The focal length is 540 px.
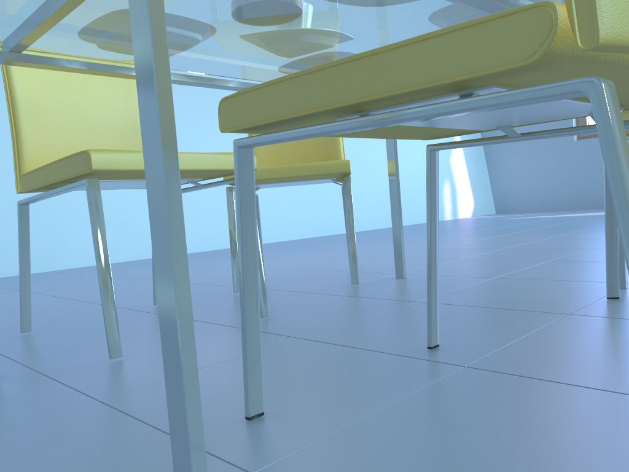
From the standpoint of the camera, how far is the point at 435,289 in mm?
878

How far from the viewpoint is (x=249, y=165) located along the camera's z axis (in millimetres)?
618

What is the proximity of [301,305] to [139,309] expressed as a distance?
0.48 m

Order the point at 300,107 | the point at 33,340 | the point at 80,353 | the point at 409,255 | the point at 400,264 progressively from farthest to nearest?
the point at 409,255 > the point at 400,264 > the point at 33,340 > the point at 80,353 > the point at 300,107

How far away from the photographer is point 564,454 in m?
0.50

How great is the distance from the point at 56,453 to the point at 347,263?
67.9 inches

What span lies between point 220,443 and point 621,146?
0.48m

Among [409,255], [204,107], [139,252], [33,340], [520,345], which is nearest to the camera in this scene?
[520,345]

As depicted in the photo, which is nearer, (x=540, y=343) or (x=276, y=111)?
(x=276, y=111)

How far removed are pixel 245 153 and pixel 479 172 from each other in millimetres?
5945

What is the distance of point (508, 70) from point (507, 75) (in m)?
0.02

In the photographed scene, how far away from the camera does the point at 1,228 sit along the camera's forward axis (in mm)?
2965

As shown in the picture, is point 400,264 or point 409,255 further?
point 409,255

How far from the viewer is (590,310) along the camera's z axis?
1072 millimetres

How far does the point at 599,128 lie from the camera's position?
336mm

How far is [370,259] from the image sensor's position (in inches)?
93.0

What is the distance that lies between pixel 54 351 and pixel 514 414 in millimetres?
890

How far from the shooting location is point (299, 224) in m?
4.36

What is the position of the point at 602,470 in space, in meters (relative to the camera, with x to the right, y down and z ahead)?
(0.25, 0.20, 0.47)

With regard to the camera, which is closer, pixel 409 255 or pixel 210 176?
pixel 210 176

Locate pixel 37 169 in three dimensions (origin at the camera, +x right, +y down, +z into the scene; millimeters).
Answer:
(-576, -139, 1132)

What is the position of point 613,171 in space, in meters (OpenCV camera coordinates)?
(0.18, -0.04, 0.33)

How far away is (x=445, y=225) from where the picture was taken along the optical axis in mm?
4702
